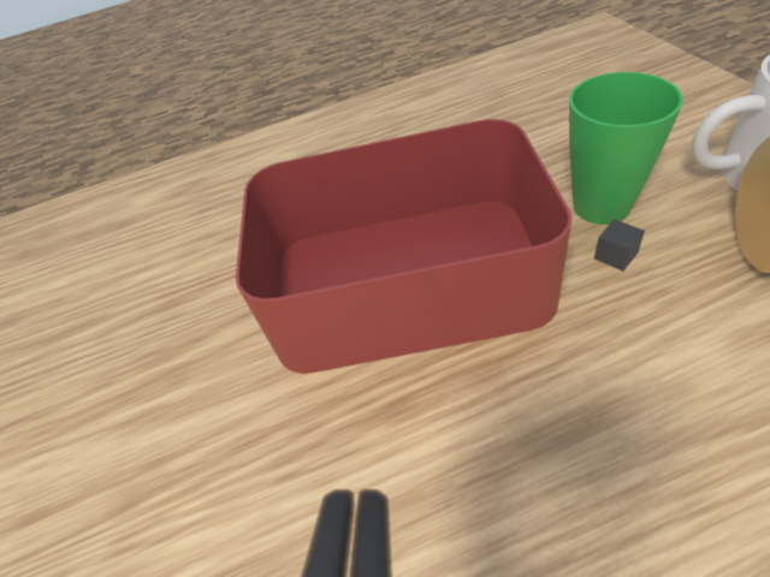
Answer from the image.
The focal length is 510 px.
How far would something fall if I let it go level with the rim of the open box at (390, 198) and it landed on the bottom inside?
2.9 in.

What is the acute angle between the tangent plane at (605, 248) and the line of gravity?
1°.

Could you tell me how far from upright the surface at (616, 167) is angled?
8°.

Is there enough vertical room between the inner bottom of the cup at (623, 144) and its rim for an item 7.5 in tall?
No.

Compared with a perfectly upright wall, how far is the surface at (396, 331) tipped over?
0°.

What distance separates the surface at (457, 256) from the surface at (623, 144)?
5.1 in.

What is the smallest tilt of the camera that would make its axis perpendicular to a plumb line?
48°.

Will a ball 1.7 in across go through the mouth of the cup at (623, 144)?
Yes.

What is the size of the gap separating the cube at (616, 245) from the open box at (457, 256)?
1.4 in.

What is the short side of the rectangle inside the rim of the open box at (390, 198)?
5.0 in.

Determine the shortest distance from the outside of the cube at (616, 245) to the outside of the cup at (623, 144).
0.5 in.

